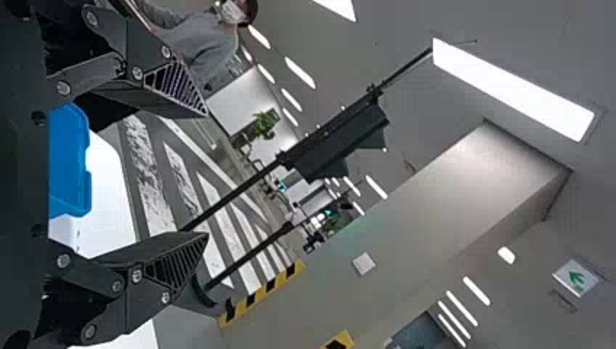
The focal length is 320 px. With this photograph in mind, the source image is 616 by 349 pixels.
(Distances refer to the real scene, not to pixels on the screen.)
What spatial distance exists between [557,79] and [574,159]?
588mm

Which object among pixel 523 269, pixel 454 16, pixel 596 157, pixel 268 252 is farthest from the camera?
pixel 268 252

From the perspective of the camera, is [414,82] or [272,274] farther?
[272,274]

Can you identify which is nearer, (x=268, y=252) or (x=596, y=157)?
(x=596, y=157)

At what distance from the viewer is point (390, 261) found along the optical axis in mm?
2251

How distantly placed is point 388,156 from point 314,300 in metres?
3.667

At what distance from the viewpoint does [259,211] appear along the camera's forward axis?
7.650 meters

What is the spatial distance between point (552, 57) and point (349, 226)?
5.584 ft

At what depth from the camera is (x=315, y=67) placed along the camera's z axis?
19.817 ft

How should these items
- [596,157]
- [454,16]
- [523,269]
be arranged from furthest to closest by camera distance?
[523,269]
[454,16]
[596,157]

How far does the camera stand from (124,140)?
3.174m

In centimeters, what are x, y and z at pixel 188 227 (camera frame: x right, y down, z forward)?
(-80.6, 35.2, 203.4)

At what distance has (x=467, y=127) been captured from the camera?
9.614 feet

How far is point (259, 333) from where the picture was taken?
2276 mm

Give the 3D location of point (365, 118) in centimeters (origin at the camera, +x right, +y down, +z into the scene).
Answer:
(36.1, -37.6, 217.7)

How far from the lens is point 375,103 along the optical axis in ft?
7.198

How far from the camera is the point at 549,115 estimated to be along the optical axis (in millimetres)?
1995

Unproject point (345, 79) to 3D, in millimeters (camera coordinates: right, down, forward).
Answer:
(524, -1532, 5151)

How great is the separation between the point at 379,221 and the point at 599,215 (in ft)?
4.989

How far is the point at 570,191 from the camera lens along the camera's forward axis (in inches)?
90.47

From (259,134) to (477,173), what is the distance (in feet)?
22.049

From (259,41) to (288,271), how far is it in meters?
6.955

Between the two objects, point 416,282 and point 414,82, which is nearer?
point 416,282
